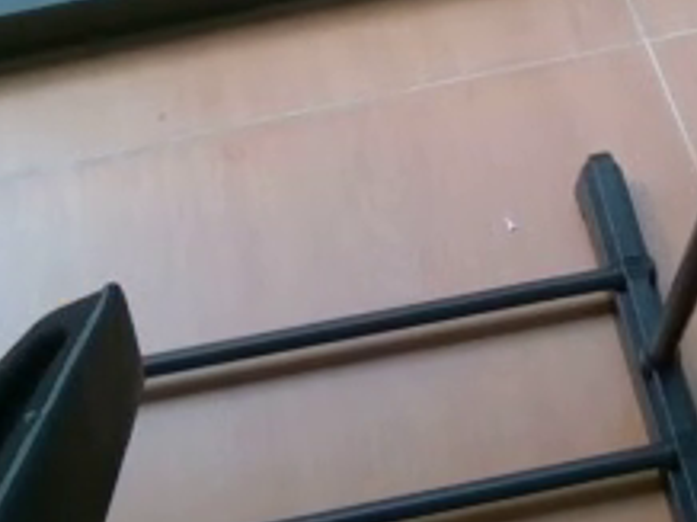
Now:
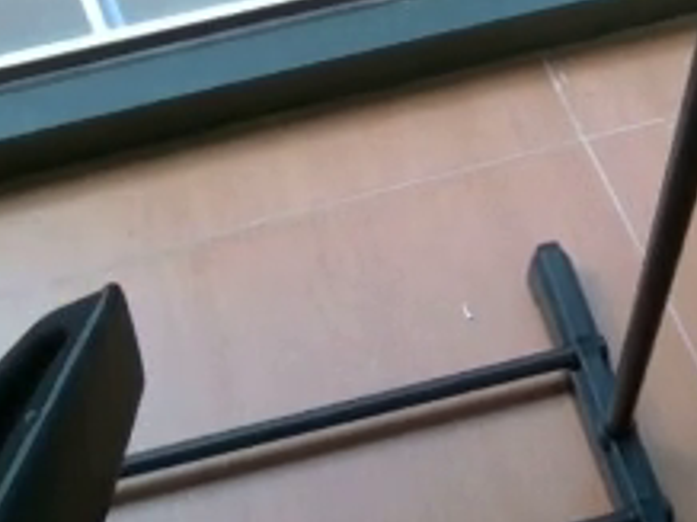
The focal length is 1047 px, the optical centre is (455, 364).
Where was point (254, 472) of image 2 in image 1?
[281, 377]
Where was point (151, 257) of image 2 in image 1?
[182, 143]
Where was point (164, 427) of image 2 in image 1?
[194, 326]
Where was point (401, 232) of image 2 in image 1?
[446, 131]
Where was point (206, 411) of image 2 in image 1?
[235, 309]
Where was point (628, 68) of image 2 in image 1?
out of view
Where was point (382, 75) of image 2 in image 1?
out of view
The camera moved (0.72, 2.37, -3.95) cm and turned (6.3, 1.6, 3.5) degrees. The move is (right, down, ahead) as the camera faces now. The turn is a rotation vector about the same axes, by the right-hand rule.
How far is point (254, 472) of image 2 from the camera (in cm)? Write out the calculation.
In image 1: (281, 377)
Lens distortion: small
Corrected for the turn = (281, 377) rotated by (-6.3, -1.6, -3.5) degrees = (254, 505)
Shift in y = 505 − 472 = 33 px
Pixels from centre = 505 − 364 = 141 px
Depth = (focal length × move down − pixels from centre × move ahead) / shift = (1047 × 2.37 − 141 × (-3.95)) / 33 = (2481.39 − (-556.95)) / 33 = 3038.34 / 33 = 92.1 cm
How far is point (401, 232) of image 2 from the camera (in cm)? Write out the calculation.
In image 1: (446, 131)
Lens distortion: small
Corrected for the turn = (446, 131) rotated by (-6.3, -1.6, -3.5) degrees = (407, 251)
Shift in y = 251 − 232 = 19 px
Pixels from centre = 251 − 364 = -113 px
Depth = (focal length × move down − pixels from centre × move ahead) / shift = (1047 × 2.37 − (-113) × (-3.95)) / 19 = (2481.39 − 446.35) / 19 = 2035.04 / 19 = 107.1 cm
